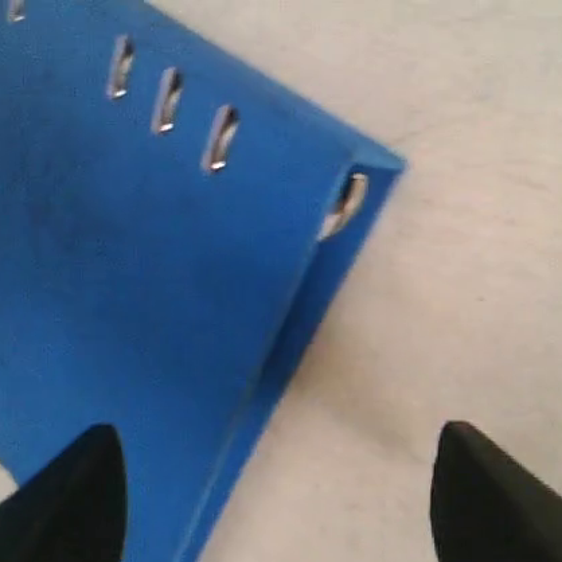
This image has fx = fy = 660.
Depth aside, aligning with the blue binder near (x=124, y=229) needs a move of 36mm to the left and 30mm up.
The approach-axis offset between the TCP and the blue binder near (x=124, y=229) is 57mm.
